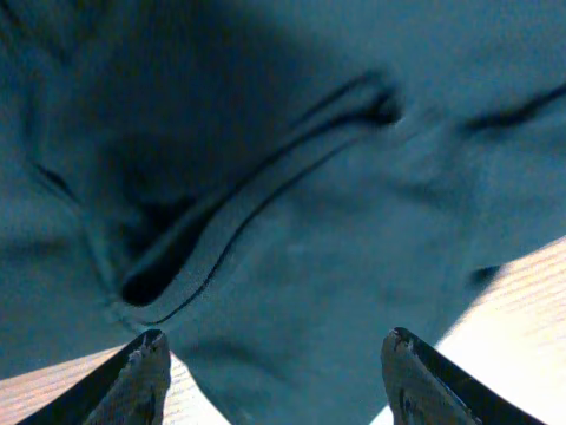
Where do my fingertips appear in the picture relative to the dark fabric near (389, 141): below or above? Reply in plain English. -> The fingertips appear below the dark fabric near (389, 141) in the picture.
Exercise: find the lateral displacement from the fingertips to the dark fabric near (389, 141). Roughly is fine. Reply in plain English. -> Measured left/right from the fingertips, the dark fabric near (389, 141) sits 0.05 m right.
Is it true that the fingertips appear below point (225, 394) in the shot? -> No.
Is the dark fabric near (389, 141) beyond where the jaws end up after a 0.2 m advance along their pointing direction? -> No.
